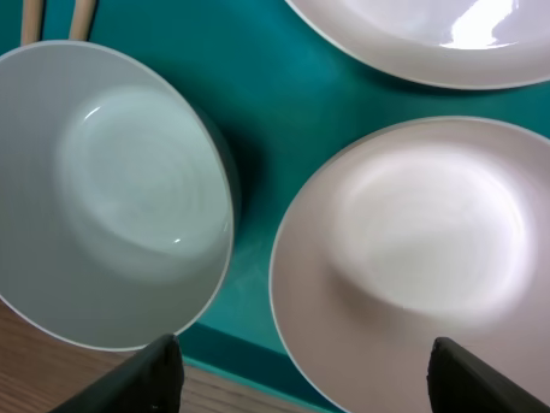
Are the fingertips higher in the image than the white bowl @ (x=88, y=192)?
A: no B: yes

A: no

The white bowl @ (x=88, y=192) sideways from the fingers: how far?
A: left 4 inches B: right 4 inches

A: left 4 inches

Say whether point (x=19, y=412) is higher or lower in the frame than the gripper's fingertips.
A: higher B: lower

B: lower

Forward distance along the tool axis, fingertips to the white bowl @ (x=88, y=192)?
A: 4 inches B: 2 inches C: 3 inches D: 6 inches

A: 4 inches

